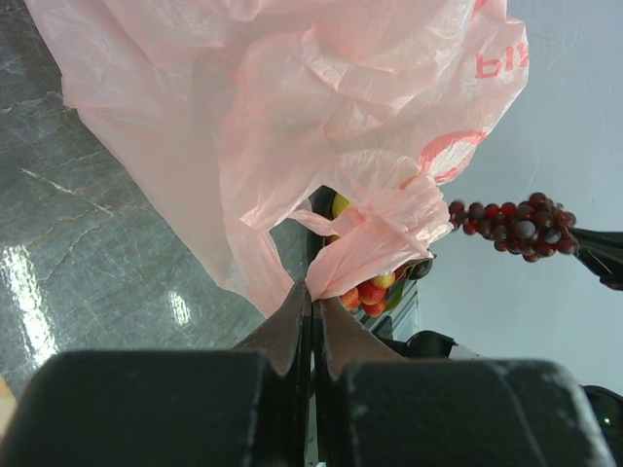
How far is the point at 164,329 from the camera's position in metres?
0.34

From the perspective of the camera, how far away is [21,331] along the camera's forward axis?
0.24 metres

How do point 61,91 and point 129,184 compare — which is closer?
point 61,91

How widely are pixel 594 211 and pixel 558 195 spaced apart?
2.81 inches

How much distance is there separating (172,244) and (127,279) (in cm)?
5.2

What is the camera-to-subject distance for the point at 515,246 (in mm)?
475

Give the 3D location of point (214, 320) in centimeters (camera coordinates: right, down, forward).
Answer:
(-10.5, 8.8, 39.1)

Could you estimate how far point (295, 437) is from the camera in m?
0.06

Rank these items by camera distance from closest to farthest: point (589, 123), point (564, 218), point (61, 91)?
point (61, 91)
point (564, 218)
point (589, 123)

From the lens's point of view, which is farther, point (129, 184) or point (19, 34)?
point (129, 184)

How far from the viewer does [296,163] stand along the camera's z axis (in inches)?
7.97

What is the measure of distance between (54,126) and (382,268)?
0.828 feet

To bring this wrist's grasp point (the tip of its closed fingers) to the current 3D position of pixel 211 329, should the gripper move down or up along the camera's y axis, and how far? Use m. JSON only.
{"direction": "down", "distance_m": 0.078}

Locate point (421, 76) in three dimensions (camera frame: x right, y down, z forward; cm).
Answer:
(5.1, -7.8, 18.6)

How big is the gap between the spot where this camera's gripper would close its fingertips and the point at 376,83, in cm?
10.8

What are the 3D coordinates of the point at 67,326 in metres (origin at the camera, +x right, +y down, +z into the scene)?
(-0.178, 0.065, 0.269)

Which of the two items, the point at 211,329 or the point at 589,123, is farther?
the point at 589,123

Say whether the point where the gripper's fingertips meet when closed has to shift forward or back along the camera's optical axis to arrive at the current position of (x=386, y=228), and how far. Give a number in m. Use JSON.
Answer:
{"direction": "back", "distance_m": 0.019}

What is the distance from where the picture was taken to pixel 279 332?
0.09m

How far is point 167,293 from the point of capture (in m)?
0.34

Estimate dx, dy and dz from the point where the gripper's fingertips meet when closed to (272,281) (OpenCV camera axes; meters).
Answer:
(-0.018, 0.002, 0.019)

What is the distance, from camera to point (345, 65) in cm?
19.4

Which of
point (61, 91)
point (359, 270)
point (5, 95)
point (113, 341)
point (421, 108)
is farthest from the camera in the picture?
point (113, 341)

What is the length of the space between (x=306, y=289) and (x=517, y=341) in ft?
3.10

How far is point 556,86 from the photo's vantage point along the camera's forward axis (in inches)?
28.79

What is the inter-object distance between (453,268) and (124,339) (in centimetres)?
79.4

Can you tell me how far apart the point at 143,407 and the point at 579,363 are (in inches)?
41.29
